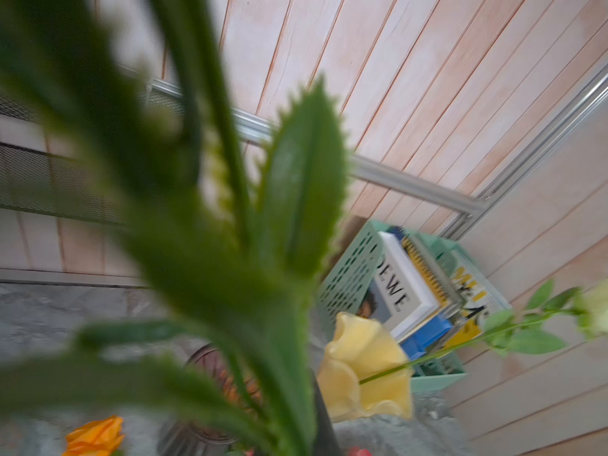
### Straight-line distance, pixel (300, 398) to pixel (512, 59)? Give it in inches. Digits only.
25.2

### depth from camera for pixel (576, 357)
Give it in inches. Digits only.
20.4

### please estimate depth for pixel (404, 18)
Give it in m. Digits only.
0.393

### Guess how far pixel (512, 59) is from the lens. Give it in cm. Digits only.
47.6

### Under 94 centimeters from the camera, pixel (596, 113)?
yes

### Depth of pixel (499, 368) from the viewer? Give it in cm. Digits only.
61.6

